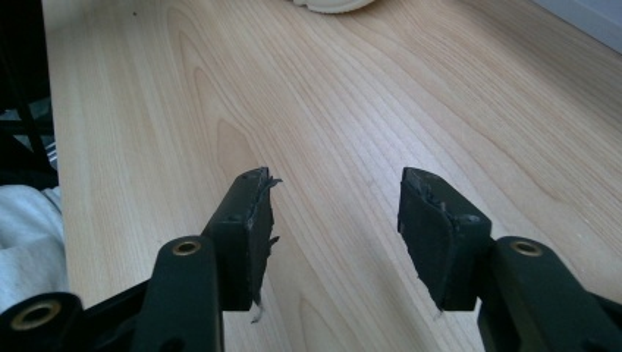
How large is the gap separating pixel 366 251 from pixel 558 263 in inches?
3.94

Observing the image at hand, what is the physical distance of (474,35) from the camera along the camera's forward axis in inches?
7.69

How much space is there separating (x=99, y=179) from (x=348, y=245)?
18.0cm

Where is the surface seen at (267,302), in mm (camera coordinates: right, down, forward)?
(-21, 64, 160)

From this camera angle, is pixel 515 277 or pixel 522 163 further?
pixel 522 163

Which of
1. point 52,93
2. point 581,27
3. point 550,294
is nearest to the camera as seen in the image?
point 550,294

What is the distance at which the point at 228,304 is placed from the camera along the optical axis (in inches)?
2.91

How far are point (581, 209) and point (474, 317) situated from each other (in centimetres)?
7.0

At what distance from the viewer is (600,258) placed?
0.440ft

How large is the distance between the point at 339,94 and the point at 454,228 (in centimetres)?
14.5

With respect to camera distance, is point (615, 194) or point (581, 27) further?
point (581, 27)

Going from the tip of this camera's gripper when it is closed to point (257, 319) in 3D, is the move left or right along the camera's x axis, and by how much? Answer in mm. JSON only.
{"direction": "left", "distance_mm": 35}

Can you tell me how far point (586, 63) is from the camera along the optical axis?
0.171 metres

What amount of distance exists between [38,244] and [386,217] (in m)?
0.218

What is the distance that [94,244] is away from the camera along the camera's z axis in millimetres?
199

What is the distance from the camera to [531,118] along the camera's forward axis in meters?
0.166

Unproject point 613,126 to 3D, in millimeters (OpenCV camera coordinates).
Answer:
(148, -24, 155)

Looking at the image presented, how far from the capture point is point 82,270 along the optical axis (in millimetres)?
194

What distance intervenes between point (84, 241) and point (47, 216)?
0.125 feet

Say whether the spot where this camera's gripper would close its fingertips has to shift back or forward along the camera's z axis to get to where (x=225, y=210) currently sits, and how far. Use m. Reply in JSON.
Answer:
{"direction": "back", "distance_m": 0.036}

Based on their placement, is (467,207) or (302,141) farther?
(302,141)

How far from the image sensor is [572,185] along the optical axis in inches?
5.84

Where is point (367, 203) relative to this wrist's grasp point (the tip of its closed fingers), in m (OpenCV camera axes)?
(0.021, 0.008, 0.056)

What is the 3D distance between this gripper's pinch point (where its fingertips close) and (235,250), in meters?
0.049

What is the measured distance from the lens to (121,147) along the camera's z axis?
22.8cm

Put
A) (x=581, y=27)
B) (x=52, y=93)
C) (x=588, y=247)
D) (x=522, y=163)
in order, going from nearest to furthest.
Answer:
(x=588, y=247)
(x=522, y=163)
(x=581, y=27)
(x=52, y=93)

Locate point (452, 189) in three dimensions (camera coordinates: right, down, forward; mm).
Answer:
(38, 4, 85)
